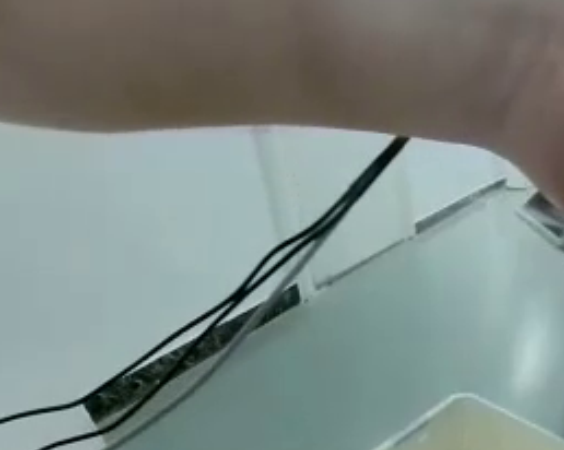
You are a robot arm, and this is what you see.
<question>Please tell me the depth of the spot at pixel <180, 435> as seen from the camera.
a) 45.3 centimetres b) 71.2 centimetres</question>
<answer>b</answer>
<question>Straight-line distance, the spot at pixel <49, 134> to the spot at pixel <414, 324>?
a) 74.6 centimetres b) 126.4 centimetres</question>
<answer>b</answer>
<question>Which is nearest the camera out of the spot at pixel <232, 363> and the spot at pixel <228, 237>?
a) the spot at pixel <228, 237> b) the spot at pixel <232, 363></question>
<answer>b</answer>
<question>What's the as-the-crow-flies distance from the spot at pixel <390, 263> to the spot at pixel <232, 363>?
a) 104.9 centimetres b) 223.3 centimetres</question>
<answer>a</answer>
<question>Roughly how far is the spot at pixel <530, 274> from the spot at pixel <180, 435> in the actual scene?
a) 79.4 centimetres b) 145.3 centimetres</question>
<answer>b</answer>
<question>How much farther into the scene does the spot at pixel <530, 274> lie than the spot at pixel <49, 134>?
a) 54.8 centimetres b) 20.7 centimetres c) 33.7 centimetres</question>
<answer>c</answer>
